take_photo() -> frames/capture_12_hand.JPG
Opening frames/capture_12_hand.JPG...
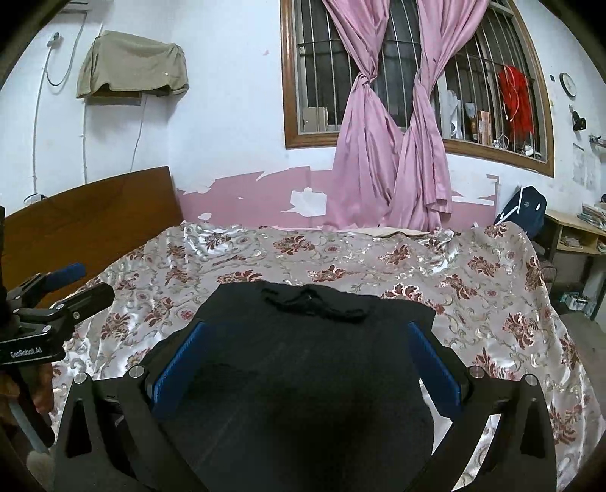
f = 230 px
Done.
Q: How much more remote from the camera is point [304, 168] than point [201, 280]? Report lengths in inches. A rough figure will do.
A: 22 inches
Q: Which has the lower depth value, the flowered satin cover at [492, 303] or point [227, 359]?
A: point [227, 359]
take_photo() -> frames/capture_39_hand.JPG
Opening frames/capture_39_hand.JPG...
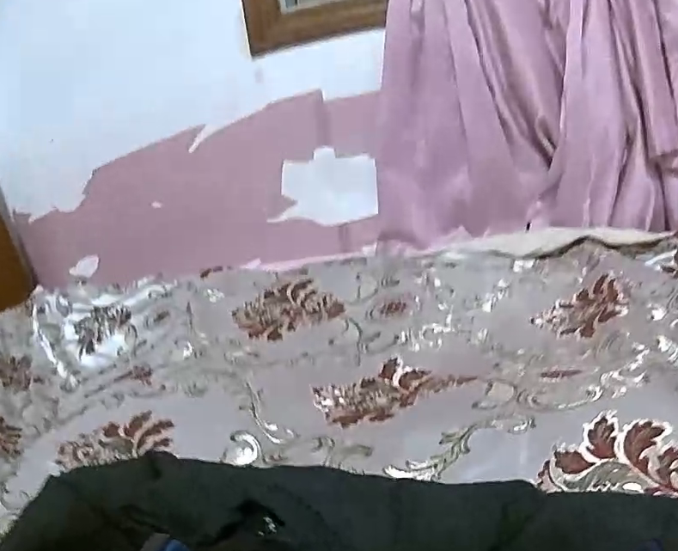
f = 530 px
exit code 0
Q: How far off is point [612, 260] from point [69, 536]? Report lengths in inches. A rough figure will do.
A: 31 inches
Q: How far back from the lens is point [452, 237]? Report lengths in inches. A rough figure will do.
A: 41 inches
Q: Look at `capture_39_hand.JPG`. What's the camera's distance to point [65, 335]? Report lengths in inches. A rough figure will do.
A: 41 inches
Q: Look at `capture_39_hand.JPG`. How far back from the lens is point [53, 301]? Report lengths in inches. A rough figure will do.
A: 47 inches
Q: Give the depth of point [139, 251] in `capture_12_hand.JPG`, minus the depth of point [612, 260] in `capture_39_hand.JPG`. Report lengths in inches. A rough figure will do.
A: 13 inches
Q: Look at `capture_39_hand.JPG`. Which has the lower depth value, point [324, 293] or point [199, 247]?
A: point [324, 293]
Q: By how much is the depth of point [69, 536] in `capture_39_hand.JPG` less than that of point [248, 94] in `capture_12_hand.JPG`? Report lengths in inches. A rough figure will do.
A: 32 inches
